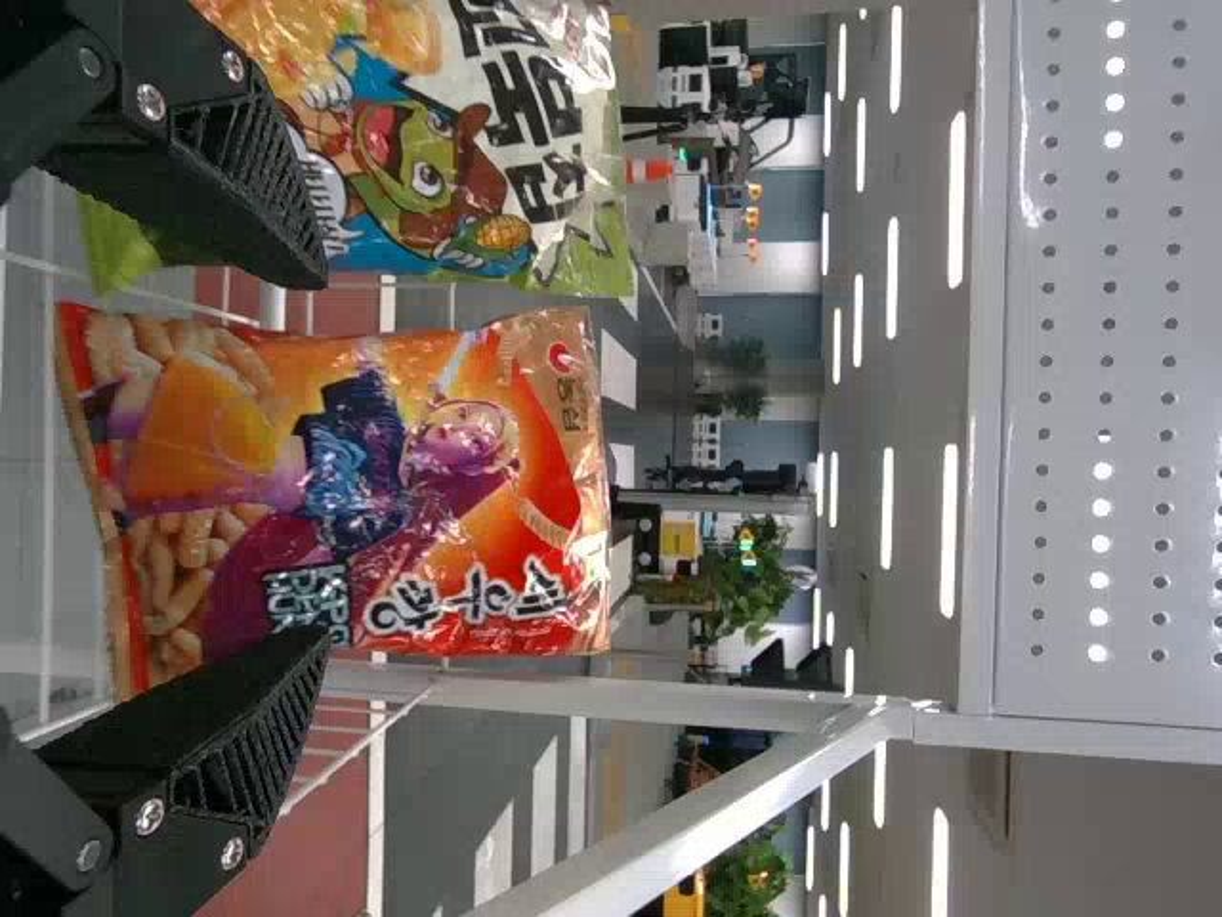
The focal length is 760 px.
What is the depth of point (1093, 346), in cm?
32.4
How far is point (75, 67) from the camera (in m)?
0.090
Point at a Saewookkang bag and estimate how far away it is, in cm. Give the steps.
Position in the image: (396, 491)
Edges: (93, 500), (603, 452)
Size in pixels = sqrt((603 - 93)**2 + (500 - 452)**2) = 512 px
Physical size ~ 20.7 cm
Depth = focal length * physical size / size in pixels = 760 * 20.7 / 512 = 30.7 cm
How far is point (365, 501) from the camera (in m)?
0.299
